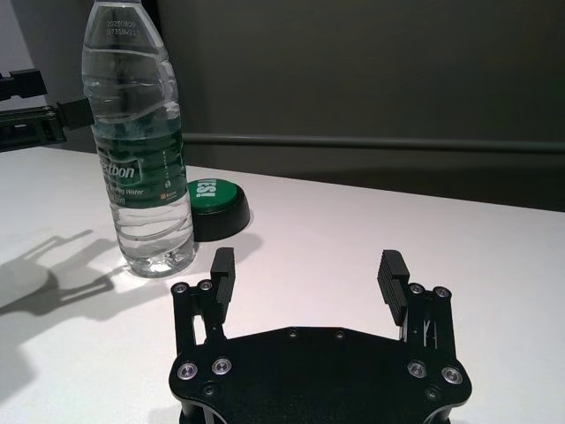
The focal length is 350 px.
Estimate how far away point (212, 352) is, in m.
0.11
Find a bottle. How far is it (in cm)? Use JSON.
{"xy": [139, 150], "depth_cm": 24.3}
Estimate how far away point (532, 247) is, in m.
0.34
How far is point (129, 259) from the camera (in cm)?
30.2
